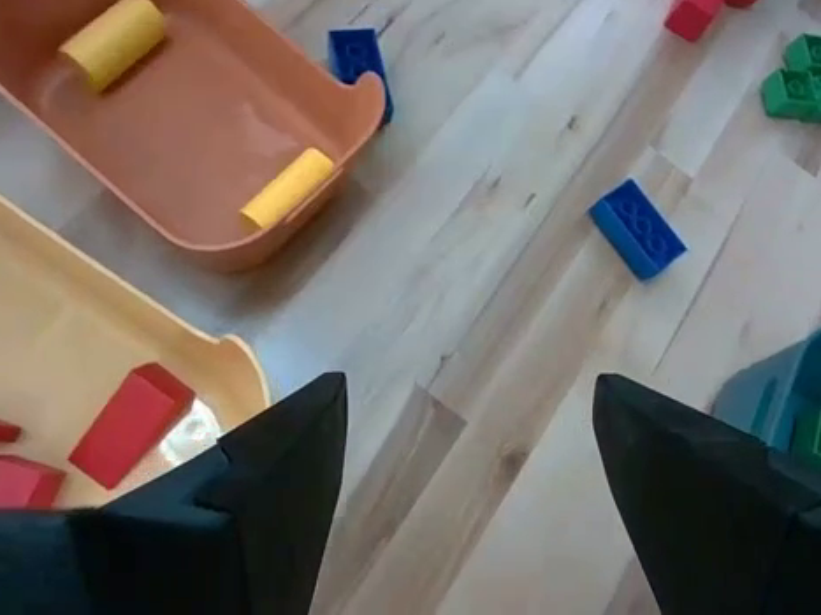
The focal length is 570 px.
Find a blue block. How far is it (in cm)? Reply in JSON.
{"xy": [640, 236], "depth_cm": 39.3}
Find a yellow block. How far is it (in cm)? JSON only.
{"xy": [109, 44], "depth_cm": 34.1}
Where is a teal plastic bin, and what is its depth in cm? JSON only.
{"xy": [813, 376], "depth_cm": 37.0}
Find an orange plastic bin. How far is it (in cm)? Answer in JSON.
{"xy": [224, 104], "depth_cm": 37.0}
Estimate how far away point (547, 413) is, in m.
0.36
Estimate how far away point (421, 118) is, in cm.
40.3
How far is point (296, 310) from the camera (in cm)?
34.7
